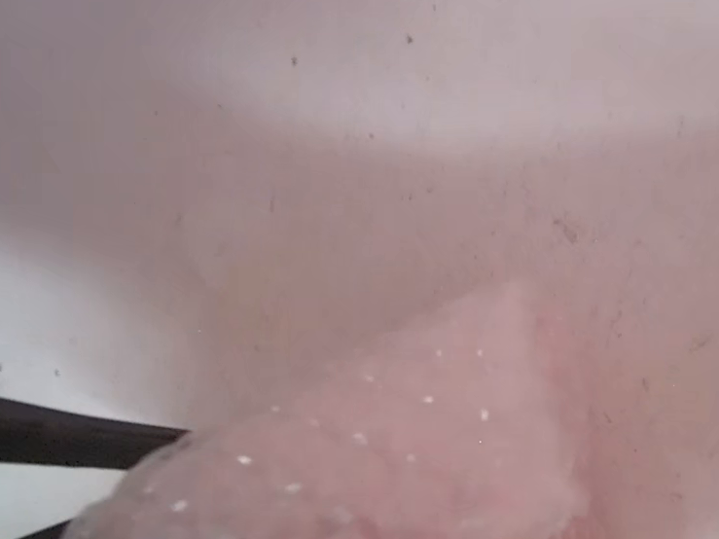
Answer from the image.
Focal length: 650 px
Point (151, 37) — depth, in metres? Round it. 0.24
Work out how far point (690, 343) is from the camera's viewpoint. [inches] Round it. 6
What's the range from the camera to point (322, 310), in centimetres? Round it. 20
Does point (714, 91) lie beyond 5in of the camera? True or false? True
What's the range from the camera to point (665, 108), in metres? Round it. 0.16
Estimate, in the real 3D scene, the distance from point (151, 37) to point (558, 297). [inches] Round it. 6
